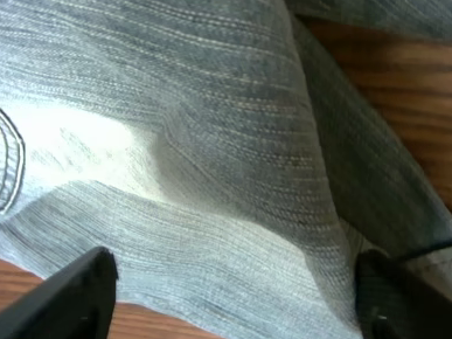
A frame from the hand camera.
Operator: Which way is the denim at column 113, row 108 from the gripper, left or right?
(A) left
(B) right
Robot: A
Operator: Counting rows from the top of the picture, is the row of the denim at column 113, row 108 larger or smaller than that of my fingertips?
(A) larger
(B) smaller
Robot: B
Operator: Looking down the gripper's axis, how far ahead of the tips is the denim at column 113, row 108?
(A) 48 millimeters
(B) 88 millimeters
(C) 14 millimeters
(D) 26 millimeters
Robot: A
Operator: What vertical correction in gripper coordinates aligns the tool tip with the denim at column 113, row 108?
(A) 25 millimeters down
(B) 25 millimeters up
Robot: B
